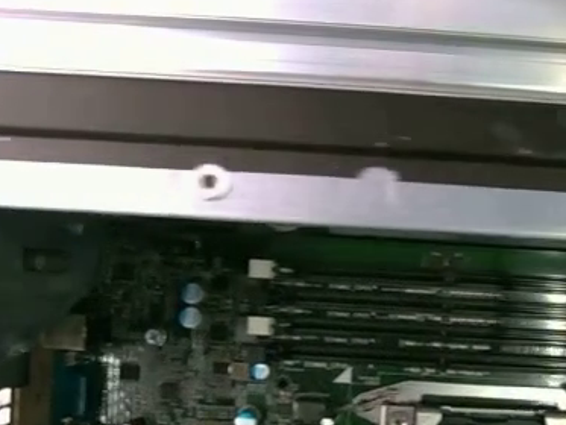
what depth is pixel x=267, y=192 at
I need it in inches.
3.3 in
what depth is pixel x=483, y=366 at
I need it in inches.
8.6 in
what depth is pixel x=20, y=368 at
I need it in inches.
7.8 in
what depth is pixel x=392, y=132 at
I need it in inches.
3.2 in
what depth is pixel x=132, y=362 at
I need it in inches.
9.1 in
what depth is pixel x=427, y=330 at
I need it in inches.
8.7 in
